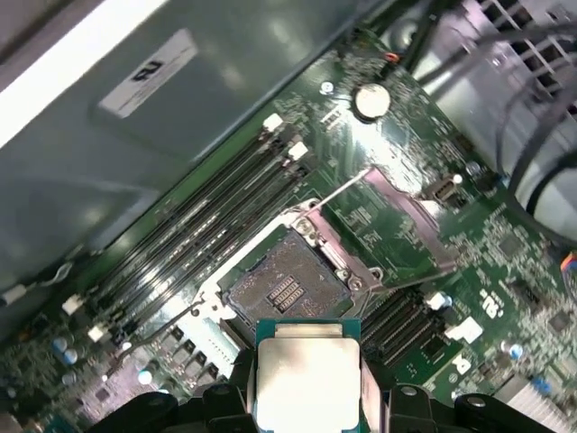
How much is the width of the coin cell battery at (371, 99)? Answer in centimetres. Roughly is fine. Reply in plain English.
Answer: In reality, the coin cell battery at (371, 99) is 2 cm wide.
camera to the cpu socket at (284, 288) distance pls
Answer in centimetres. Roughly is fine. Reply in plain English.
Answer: From the viewpoint of this photo, the cpu socket at (284, 288) is 21 cm away.
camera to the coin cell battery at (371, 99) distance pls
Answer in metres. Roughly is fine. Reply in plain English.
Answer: In this image, the depth of the coin cell battery at (371, 99) is roughly 0.21 m.
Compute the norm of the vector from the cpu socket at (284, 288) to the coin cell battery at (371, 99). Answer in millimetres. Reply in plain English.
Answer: The actual distance between the cpu socket at (284, 288) and the coin cell battery at (371, 99) is close to 122 mm.
